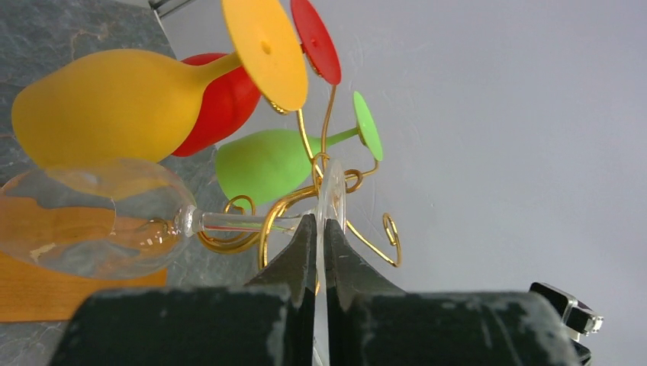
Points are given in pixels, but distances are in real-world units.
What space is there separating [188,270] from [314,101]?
1.206 ft

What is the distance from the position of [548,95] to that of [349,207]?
39.5 centimetres

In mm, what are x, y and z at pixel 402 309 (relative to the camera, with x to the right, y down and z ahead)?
(7, 12, 32)

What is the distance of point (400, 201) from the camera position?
0.644 m

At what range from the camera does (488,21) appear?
1.692 feet

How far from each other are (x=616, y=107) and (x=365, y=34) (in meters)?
0.412

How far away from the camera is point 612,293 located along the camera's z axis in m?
0.599

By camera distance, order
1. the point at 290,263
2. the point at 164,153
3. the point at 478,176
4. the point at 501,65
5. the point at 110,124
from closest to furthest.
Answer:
the point at 290,263
the point at 110,124
the point at 164,153
the point at 501,65
the point at 478,176

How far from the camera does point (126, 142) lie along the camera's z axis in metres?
0.185

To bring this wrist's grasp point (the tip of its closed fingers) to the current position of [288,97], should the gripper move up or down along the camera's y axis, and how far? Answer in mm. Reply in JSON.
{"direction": "up", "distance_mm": 65}

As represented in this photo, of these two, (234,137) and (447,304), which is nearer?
(447,304)

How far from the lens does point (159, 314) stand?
0.104ft

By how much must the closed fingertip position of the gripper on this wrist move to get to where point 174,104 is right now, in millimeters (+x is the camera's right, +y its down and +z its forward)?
(-86, -64, 38)

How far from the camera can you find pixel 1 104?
343 millimetres

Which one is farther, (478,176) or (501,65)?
(478,176)

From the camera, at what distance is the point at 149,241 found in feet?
0.539

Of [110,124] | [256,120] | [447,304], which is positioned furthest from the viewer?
[256,120]

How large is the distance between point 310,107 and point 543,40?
394 mm

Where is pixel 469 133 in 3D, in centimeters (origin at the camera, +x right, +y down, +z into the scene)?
(24.5, -8.9, 57.3)

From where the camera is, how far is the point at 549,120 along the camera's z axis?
0.534 metres

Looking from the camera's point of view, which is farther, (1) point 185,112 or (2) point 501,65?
(2) point 501,65

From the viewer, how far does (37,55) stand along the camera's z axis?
38.9 cm

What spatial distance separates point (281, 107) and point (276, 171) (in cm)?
18.2

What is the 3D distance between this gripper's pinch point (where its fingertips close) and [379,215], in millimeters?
527

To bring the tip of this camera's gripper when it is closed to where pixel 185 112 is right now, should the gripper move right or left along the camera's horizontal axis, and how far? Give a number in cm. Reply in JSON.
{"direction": "left", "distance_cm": 8.2}

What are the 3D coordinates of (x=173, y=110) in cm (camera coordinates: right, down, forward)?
(-8.9, -4.2, 18.7)

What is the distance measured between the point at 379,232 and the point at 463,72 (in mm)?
335
